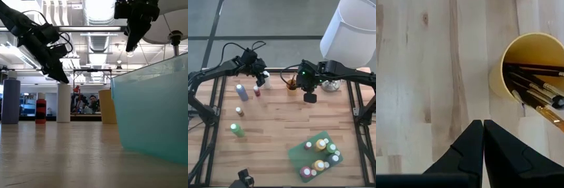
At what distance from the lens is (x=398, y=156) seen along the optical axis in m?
0.305

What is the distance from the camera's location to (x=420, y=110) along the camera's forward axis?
31.2 cm

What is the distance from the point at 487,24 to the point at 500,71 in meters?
0.137

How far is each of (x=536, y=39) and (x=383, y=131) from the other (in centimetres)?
23.7

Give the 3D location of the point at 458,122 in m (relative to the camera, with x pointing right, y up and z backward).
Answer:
(-0.017, -0.042, -0.320)

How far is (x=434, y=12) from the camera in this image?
320 mm

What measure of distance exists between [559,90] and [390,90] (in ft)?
0.731

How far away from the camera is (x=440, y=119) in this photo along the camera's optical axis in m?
0.316

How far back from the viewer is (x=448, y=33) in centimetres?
32.2

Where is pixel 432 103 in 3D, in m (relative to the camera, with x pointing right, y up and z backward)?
(-0.056, -0.014, -0.315)

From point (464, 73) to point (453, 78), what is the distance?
0.018 m

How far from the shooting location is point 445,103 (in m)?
0.318

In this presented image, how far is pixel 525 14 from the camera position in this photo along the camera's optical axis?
342 millimetres

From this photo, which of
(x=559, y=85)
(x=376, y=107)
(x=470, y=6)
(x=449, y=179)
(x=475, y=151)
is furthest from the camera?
(x=470, y=6)

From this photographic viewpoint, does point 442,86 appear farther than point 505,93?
Yes

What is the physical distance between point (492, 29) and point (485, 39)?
1.9 centimetres

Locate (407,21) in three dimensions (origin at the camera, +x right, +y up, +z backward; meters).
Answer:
(-0.092, 0.107, -0.314)

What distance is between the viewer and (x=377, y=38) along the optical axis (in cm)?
30.6

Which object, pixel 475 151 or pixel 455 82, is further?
pixel 455 82

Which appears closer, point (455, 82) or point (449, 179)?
point (449, 179)

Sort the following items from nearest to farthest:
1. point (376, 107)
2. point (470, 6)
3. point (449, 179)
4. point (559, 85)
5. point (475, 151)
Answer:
point (449, 179), point (475, 151), point (559, 85), point (376, 107), point (470, 6)

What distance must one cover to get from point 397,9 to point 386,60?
0.078 m

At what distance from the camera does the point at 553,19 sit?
34.9cm
